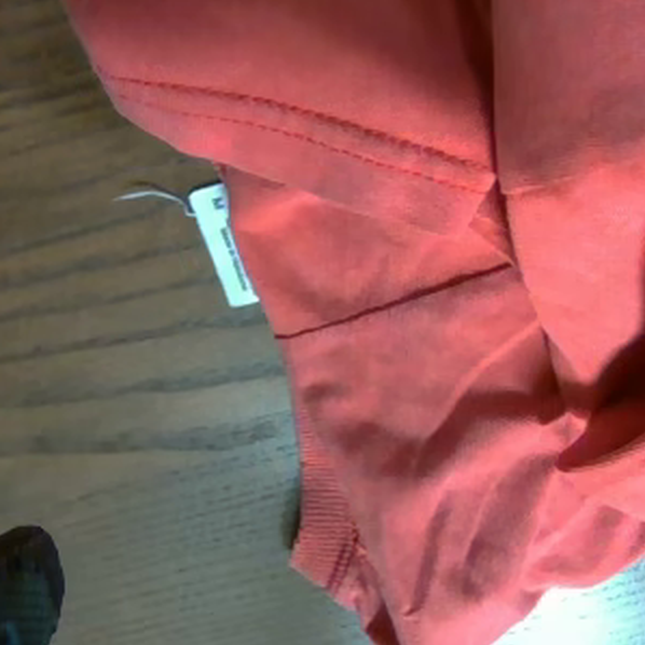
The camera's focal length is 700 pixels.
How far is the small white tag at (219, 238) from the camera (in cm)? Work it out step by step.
Real span ≈ 3.2 cm
Edges: (204, 186), (239, 304)
Span in the image = √((239 - 204)² + (304 - 186)²) = 123 px
Distance from the camera = focal length · real span / span in the image = 700 · 3.2 / 123 = 18.2 cm
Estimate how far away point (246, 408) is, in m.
0.198
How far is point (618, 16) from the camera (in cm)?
13.1
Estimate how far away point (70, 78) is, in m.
0.167
